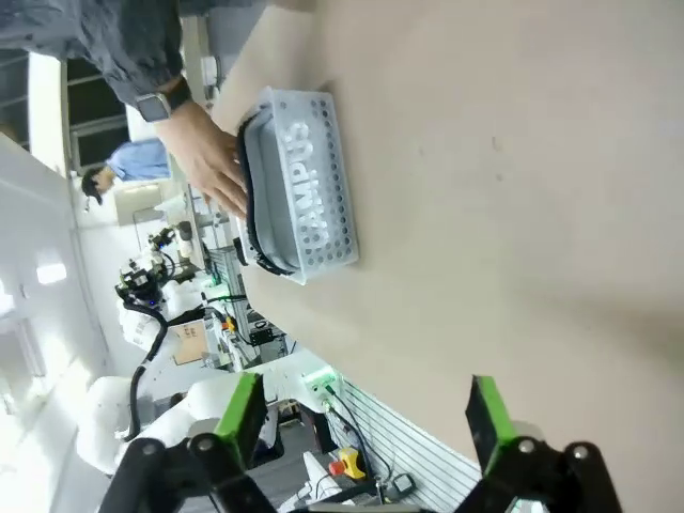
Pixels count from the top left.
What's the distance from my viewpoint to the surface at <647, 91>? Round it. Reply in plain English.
Roughly 0.13 m.

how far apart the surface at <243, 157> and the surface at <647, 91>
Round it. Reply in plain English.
About 0.39 m.

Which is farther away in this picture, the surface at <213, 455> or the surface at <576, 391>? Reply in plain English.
That's the surface at <576, 391>.

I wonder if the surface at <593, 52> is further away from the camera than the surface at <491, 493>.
Yep

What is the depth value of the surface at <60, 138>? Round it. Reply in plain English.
It's about 4.35 m away.

